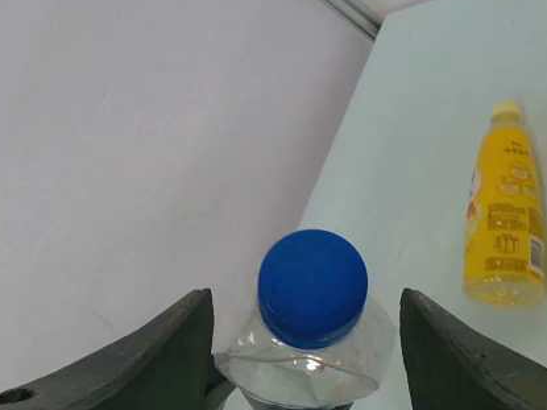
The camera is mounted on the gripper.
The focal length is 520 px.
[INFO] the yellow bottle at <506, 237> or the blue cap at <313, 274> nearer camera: the blue cap
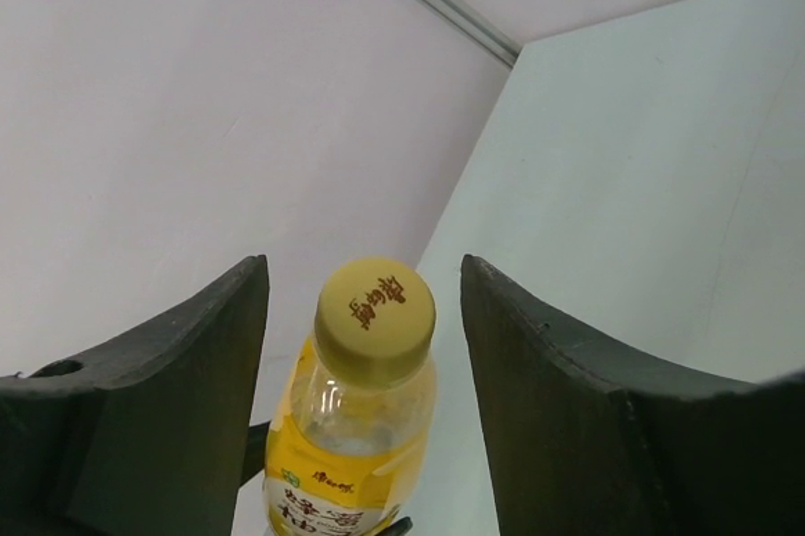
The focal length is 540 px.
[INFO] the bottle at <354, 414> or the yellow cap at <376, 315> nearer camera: the yellow cap
